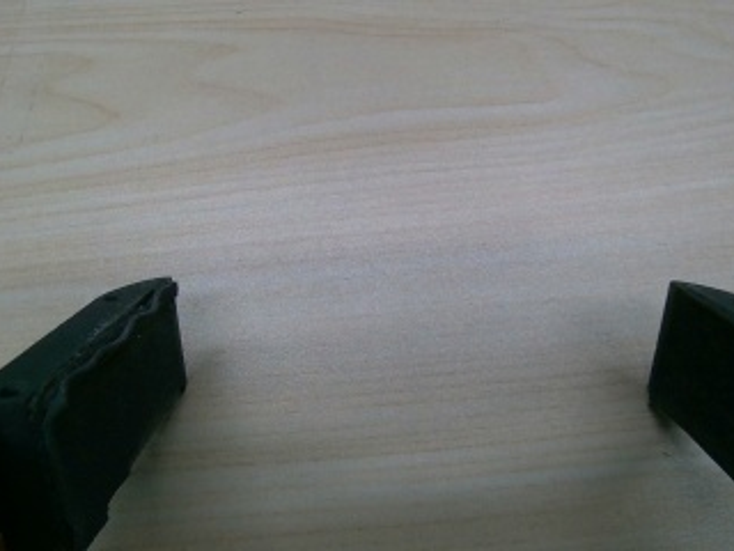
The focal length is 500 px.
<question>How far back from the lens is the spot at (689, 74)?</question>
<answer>approximately 0.135 meters</answer>
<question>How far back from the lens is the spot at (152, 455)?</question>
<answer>approximately 0.094 meters</answer>
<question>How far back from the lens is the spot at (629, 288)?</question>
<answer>approximately 0.108 meters</answer>
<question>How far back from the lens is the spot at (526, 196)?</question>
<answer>approximately 0.118 meters</answer>
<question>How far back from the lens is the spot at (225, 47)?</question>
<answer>approximately 0.139 meters</answer>
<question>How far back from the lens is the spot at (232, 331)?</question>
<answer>approximately 0.104 meters</answer>
